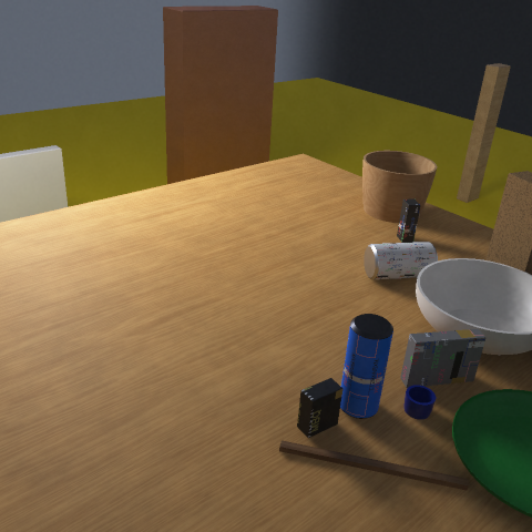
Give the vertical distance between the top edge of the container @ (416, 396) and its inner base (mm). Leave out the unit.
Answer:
23
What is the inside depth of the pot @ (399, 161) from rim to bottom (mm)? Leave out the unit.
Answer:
118
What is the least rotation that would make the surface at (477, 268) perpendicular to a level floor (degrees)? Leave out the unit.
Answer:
9
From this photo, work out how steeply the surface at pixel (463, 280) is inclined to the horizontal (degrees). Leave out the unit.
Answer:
58
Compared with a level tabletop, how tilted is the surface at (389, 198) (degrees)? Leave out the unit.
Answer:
82
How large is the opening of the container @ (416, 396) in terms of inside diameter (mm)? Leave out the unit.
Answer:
32
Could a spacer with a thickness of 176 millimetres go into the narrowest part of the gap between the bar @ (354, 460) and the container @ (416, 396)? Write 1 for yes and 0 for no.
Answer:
0
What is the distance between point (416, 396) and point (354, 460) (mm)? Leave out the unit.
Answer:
151
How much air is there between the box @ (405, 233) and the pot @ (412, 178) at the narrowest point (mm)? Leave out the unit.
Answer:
53
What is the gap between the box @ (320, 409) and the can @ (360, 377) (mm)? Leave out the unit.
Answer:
19
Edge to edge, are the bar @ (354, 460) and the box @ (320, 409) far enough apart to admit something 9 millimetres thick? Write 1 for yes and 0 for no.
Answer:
1
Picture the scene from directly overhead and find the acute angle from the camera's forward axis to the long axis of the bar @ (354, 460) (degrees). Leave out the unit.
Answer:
78
